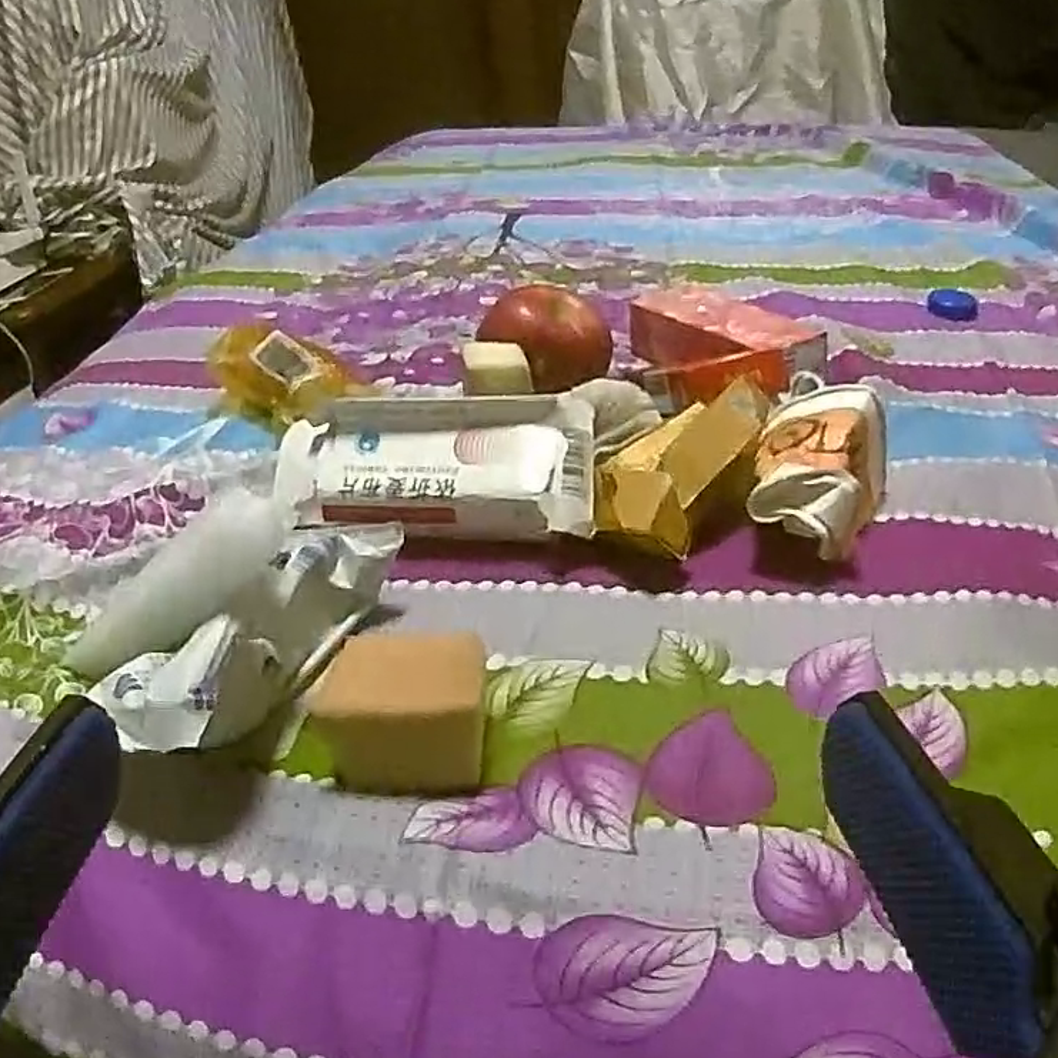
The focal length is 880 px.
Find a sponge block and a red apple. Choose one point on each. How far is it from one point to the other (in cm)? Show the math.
Sponge block: pixel (404, 707), depth ≈ 23.8 cm
Red apple: pixel (547, 331), depth ≈ 47.9 cm
Offset in the image plane ≈ 15.0 cm
Depth offset = 47.9 - 23.8 = 24.1 cm
Total distance = √(offset in the image plane² + depth offset²) = √(15.0² + 24.1²) = 28.4 cm
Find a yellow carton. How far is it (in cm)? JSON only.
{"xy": [680, 471], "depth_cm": 34.4}
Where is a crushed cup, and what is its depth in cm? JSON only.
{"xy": [823, 464], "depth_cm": 32.2}
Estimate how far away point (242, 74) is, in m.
1.978
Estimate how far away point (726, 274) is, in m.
0.676
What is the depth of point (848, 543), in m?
0.316
